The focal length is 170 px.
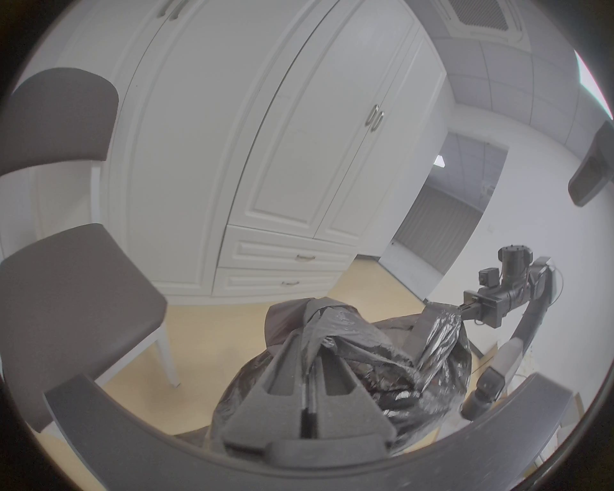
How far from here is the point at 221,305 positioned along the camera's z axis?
0.74 m

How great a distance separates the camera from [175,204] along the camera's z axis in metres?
0.41

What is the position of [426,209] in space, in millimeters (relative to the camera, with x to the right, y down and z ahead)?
(4076, -1231, 4805)

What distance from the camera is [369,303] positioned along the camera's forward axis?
4.503ft

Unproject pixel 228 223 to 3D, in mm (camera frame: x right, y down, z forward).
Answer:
(-271, -77, 542)

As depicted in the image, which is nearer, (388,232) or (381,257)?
(388,232)

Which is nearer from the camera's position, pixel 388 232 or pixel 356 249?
pixel 356 249

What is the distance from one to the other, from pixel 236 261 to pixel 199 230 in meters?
0.20

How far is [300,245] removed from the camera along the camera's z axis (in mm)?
763

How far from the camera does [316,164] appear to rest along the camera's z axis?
57.9 centimetres

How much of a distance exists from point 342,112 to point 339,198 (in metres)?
0.36

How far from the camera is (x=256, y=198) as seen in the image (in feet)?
1.79

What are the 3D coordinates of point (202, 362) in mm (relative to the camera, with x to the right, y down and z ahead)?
(-390, 438, 474)

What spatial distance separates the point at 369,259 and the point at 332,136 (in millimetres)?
2202

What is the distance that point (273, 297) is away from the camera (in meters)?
0.90

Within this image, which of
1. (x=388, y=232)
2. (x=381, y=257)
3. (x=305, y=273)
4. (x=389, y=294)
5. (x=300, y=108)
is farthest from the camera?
(x=381, y=257)

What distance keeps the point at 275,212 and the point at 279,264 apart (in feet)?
0.86

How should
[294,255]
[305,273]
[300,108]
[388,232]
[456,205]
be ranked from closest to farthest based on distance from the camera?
[300,108]
[294,255]
[305,273]
[388,232]
[456,205]

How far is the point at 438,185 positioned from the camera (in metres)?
4.34

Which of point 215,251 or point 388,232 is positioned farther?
point 388,232

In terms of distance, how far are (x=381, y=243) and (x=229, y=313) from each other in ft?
7.54

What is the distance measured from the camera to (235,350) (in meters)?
0.58

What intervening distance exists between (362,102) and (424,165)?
2.07 meters
